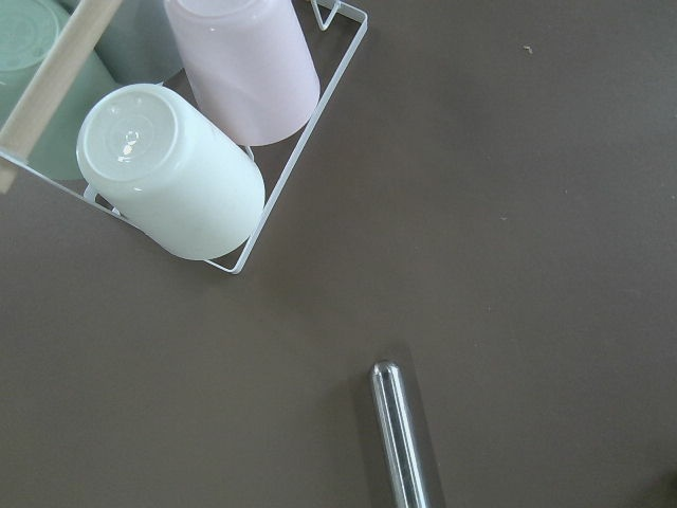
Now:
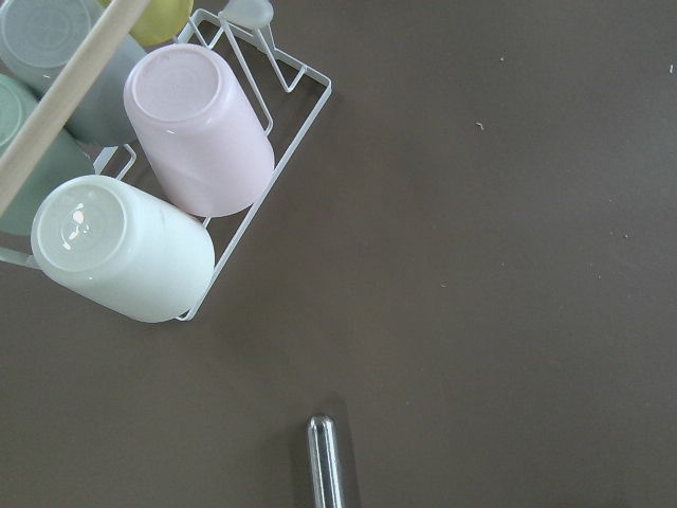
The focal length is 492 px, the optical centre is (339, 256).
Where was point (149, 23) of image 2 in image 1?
out of view
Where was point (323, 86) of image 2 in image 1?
[357, 23]
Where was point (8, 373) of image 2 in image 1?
[56, 340]
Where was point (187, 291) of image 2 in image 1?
[239, 220]
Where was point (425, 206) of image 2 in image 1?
[477, 137]
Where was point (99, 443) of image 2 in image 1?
[154, 407]
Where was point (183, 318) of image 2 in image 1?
[232, 268]
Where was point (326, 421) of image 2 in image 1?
[391, 367]
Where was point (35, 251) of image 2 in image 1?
[81, 162]
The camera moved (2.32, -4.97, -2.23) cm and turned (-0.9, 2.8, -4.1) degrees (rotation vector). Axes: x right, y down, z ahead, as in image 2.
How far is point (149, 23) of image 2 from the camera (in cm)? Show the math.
Match in image 1: out of view, so can't triangulate
Estimated depth ≈ 32.3 cm
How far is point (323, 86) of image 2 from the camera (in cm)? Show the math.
Match in image 1: (357, 23)
Lens distortion: small
With the camera's turn undone = (357, 23) rotated by (0.9, -2.8, 4.1) degrees = (350, 15)
Disparity in y = 15 - 86 = -71 px
Pixels from centre = 15 - 256 = -241 px
Depth = (focal length × move down - pixels from centre × move ahead) / disparity = (492 × (-4.97) - (-241) × (-2.23)) / (-71) = (-2445.24 - 537.43) / (-71) = -2982.67 / (-71) = 42.0 cm
